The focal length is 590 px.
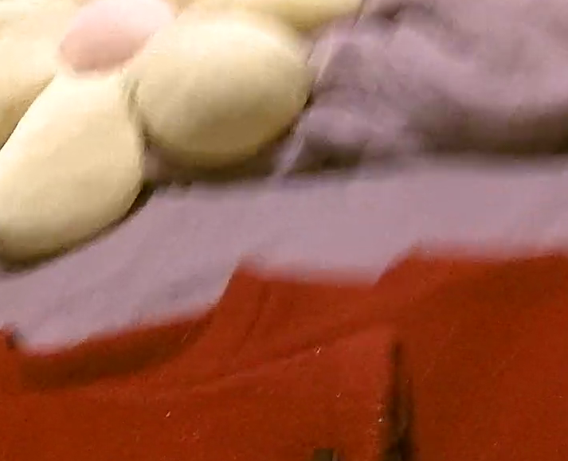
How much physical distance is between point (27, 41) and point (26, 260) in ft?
0.887

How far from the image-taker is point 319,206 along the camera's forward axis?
1.418 ft

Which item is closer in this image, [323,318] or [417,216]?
[323,318]

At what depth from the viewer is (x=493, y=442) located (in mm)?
182

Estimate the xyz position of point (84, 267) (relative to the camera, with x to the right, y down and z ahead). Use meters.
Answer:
(-0.159, 0.026, 0.455)

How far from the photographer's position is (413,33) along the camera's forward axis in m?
0.484

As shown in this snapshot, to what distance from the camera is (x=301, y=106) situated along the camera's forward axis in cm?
50.0

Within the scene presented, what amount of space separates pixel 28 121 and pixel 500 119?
42.6cm

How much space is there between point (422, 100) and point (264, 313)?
230 mm

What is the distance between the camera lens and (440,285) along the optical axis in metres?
0.245

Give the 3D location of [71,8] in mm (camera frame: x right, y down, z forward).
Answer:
(-266, -281, 669)

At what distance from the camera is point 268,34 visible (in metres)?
0.510

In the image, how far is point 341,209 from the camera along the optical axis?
0.420m

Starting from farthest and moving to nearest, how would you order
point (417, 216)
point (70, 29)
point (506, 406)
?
point (70, 29) > point (417, 216) > point (506, 406)

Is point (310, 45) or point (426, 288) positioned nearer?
point (426, 288)

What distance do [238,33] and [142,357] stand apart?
1.049 ft

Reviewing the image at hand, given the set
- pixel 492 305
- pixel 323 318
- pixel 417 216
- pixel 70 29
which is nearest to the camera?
pixel 492 305

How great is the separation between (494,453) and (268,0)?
49.6 cm

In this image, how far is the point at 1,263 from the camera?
0.528 meters

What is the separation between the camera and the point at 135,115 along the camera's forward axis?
543 mm

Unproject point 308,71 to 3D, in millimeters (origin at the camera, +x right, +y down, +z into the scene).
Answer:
(19, -140, 507)

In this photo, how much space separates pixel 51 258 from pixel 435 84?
34.9 centimetres

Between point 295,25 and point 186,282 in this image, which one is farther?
point 295,25
